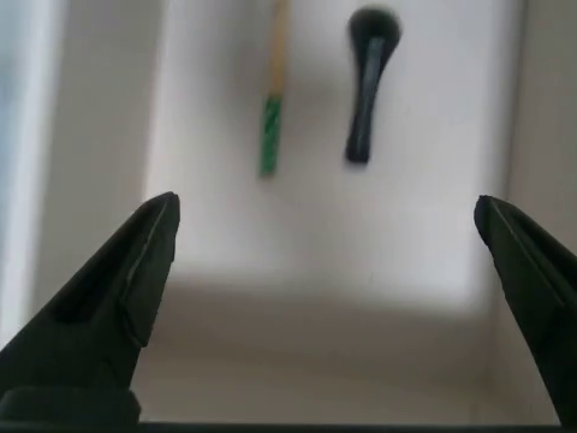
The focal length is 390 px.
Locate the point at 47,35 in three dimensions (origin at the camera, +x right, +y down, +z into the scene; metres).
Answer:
(-0.130, -0.098, 0.215)

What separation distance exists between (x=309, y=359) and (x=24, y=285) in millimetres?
223

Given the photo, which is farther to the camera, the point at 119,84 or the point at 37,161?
the point at 119,84

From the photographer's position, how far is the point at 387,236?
0.338 meters

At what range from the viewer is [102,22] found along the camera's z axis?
10.46 inches

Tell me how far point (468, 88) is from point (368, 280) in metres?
0.189

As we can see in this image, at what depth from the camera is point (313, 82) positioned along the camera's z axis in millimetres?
345

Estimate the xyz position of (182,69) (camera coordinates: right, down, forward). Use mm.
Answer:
(-94, -131, 351)

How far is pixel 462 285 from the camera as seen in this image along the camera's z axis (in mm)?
331

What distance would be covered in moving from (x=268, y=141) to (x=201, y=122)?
63 millimetres

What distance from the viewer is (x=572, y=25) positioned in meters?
0.265

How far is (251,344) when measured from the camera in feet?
1.140

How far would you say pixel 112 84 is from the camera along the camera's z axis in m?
0.287

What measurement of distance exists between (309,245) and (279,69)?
15.8 cm

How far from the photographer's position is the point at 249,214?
34.9cm

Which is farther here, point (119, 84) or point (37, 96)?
point (119, 84)

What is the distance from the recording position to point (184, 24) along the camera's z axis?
351 millimetres

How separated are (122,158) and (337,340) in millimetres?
234

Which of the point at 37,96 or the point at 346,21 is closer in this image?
the point at 37,96

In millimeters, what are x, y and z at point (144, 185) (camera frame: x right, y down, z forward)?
(-128, -27, 354)

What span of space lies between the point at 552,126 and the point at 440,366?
212 mm
